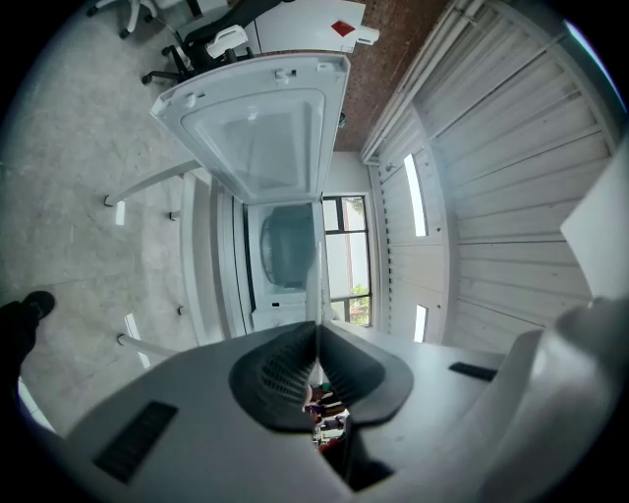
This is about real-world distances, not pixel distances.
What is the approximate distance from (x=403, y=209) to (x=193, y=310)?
297.5 centimetres

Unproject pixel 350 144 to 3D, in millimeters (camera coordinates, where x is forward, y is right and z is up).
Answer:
(2818, 753, 2270)

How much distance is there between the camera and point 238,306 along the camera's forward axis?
14.41 inches

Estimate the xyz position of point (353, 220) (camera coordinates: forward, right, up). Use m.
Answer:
(3.253, 0.843, 0.631)

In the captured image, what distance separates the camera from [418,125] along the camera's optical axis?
56.37 inches

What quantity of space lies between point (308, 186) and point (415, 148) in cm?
254.6

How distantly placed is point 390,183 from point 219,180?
316.6 cm

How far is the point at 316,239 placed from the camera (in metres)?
0.43

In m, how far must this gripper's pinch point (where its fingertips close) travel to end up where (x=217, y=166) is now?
0.29

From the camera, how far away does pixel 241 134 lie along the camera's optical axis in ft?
0.54

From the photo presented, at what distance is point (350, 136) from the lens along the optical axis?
255.3cm

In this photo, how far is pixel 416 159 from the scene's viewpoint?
1.84m

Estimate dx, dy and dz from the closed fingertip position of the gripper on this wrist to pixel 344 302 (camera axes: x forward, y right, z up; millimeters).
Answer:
(3110, 640, -1165)

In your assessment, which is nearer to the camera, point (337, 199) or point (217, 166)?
point (217, 166)

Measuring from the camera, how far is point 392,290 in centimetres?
298.7

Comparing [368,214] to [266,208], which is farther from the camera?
[368,214]

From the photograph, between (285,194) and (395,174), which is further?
(395,174)

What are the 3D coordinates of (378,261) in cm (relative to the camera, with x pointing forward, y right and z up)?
(309.4, 137.7, -29.2)

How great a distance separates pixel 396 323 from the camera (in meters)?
2.81

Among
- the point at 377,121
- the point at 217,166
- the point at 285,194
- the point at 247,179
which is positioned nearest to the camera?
the point at 217,166

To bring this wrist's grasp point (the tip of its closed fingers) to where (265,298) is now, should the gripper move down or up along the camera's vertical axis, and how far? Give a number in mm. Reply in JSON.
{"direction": "down", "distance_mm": 98}

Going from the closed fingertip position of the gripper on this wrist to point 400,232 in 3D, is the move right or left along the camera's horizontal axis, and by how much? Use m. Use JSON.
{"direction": "right", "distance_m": 1.593}

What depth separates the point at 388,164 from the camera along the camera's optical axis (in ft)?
6.87

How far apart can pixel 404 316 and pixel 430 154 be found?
2.80 m

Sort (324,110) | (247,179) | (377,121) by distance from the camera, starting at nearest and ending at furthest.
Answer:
1. (324,110)
2. (247,179)
3. (377,121)

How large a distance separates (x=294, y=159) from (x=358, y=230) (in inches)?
125.55

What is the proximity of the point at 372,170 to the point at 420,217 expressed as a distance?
6.529ft
